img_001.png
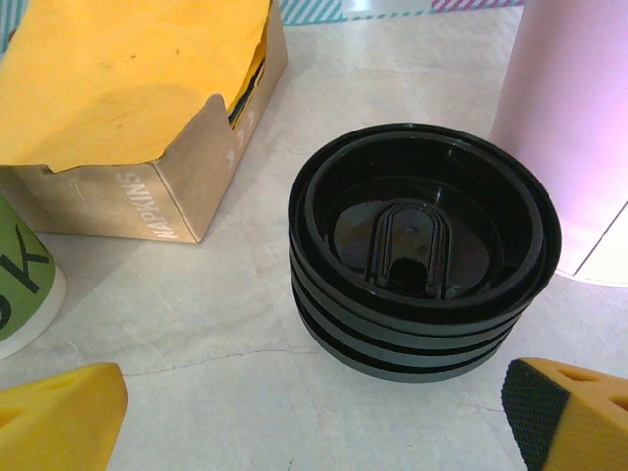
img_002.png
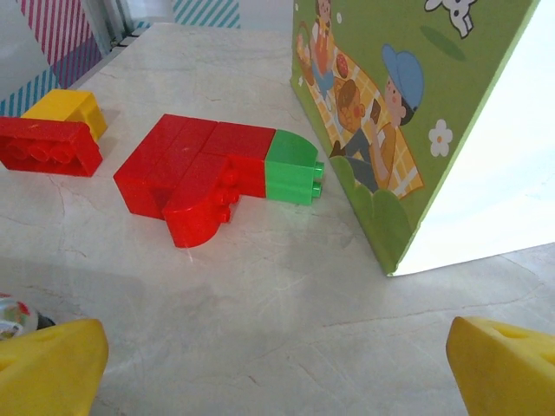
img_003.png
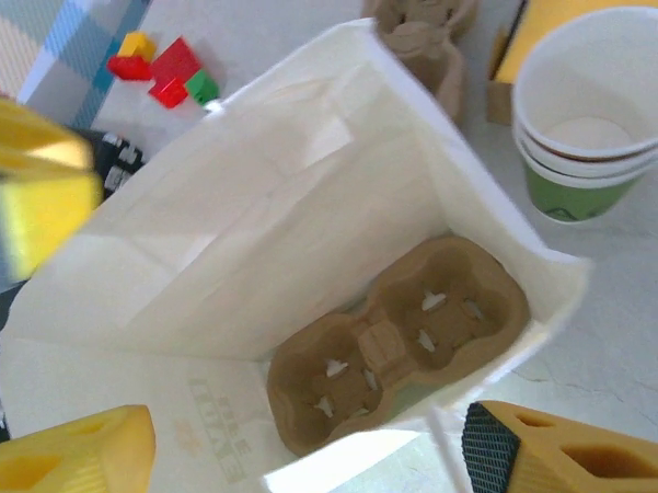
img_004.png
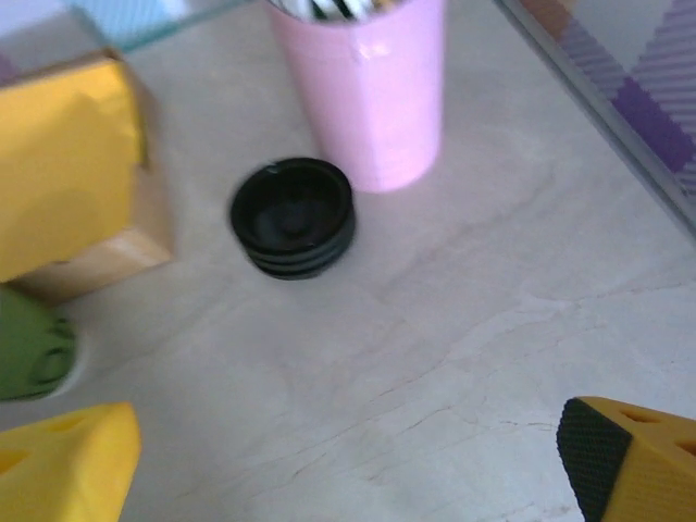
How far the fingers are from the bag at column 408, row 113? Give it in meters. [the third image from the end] 0.105 m.
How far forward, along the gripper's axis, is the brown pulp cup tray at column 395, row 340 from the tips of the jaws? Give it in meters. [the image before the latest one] 0.203 m ahead.
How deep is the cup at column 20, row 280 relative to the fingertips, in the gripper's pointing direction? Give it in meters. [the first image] Looks like 0.079 m.
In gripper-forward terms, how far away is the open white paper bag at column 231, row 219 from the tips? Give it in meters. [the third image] Estimated 0.134 m.
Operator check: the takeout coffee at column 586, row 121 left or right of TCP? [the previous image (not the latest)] Right, I think.
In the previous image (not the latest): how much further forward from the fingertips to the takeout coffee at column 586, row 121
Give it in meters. 0.240 m more.
